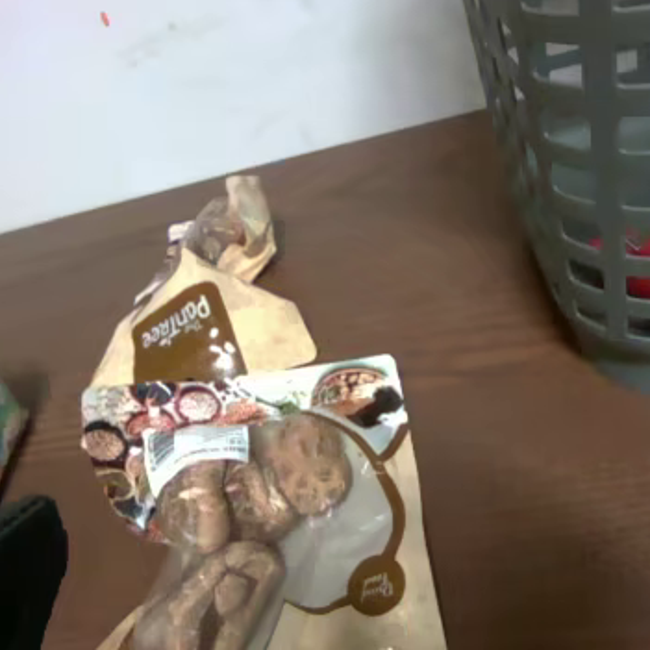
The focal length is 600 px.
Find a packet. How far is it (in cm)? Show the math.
Position in the image: (267, 456)
Edges: (136, 526), (418, 501)
Size in the image = √((418 − 136)² + (526 − 501)²) = 283 px
Real size ≈ 12.4 cm
Distance = focal length × real size / size in the image = 600 × 12.4 / 283 = 26.3 cm
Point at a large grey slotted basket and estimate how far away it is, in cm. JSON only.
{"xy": [626, 167], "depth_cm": 19.6}
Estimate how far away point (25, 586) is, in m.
0.085
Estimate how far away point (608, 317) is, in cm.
25.9
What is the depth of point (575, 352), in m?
0.323
